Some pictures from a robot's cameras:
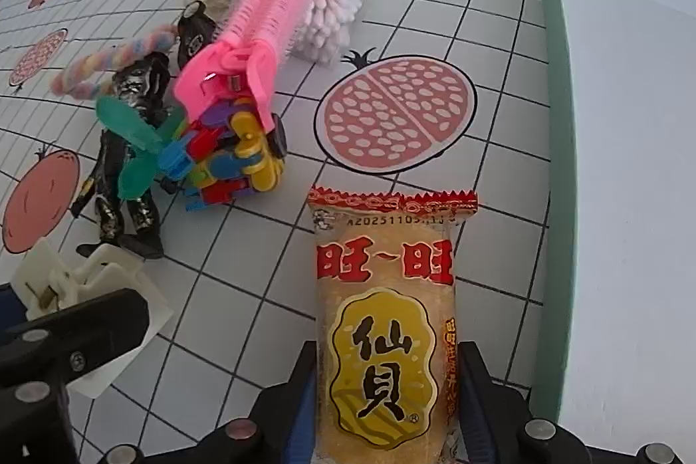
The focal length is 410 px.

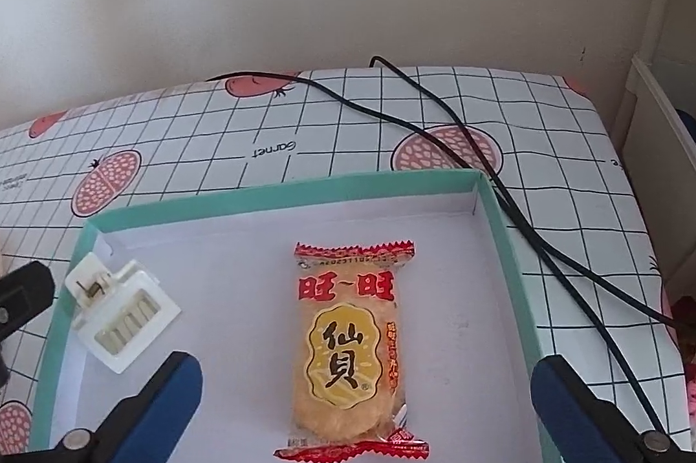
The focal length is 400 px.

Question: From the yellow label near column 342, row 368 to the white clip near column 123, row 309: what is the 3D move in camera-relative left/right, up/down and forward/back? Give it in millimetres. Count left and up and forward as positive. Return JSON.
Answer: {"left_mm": 106, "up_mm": 14, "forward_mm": 21}

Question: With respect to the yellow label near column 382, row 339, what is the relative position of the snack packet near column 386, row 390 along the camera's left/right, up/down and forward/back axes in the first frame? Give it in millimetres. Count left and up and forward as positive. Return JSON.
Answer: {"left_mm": -1, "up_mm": -12, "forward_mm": -5}

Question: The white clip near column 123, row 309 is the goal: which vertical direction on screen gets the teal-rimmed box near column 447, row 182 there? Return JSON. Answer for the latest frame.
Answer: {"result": "down"}

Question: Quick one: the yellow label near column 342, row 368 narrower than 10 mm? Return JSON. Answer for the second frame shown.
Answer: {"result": false}

